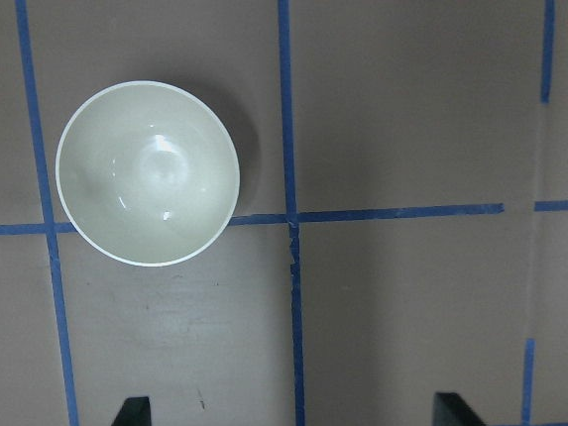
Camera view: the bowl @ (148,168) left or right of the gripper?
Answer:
Left, I think.
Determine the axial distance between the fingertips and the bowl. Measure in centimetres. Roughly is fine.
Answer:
30 cm along the approach axis.
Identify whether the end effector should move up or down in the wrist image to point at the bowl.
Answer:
That's a move up.
